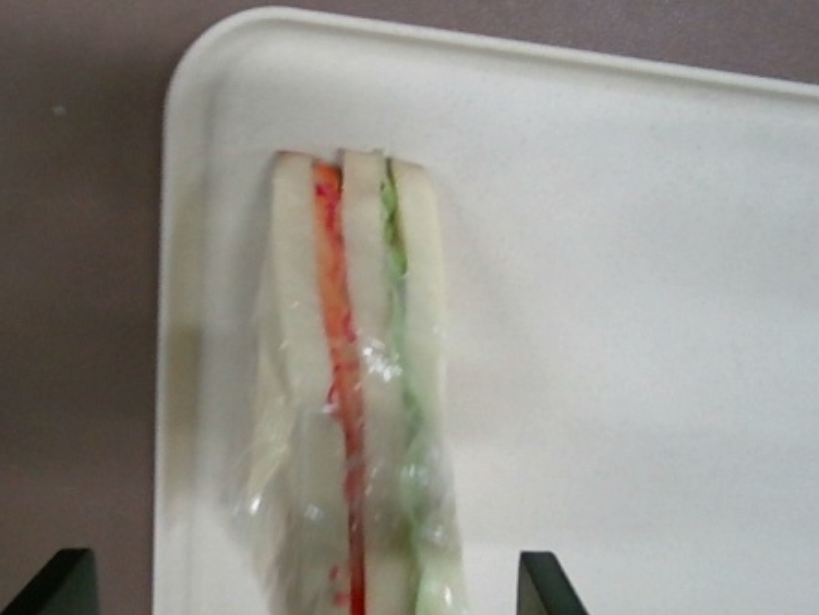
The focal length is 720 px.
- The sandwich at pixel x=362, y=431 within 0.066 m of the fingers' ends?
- yes
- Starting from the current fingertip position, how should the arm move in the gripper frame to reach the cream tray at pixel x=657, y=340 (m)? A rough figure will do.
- Estimate: 0.11 m to the right, 0.03 m up and 0.09 m forward.
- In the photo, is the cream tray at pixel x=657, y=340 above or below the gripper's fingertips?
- The cream tray at pixel x=657, y=340 appears above the gripper's fingertips in the photo.
